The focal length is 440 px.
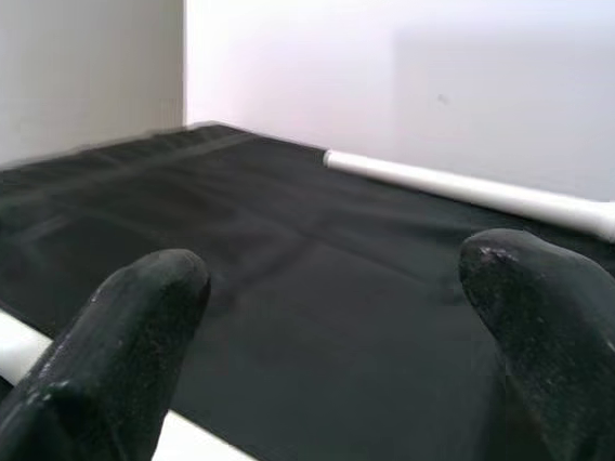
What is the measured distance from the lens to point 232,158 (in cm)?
74.6

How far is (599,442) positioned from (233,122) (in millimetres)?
856

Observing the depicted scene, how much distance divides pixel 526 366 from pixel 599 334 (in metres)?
0.017

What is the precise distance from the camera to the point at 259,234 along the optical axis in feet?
1.536

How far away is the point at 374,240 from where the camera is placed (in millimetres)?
472

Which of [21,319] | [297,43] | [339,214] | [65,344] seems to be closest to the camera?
[65,344]

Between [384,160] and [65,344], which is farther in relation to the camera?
[384,160]

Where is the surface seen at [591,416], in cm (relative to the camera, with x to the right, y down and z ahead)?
(4.1, 2.7, 6.6)

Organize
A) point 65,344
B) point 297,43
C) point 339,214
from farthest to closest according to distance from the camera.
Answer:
point 297,43 > point 339,214 > point 65,344

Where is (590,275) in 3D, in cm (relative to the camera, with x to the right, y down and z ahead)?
(4.6, 0.7, 7.3)

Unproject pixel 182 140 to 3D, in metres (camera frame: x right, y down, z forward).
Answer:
(-0.226, -0.163, 0.783)

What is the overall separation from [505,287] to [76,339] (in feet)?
0.244

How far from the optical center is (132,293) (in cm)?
7.4

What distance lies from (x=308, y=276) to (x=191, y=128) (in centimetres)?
53.6

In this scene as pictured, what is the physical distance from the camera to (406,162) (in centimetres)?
69.6

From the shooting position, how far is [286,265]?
0.427 m

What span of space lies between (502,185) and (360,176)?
205 millimetres

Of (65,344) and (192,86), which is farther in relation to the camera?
(192,86)

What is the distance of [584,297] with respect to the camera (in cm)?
7.0

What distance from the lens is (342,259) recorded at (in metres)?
0.449

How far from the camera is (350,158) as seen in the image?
0.704 m

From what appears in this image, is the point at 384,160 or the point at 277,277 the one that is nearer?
the point at 277,277

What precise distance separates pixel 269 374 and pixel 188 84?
74.5 cm
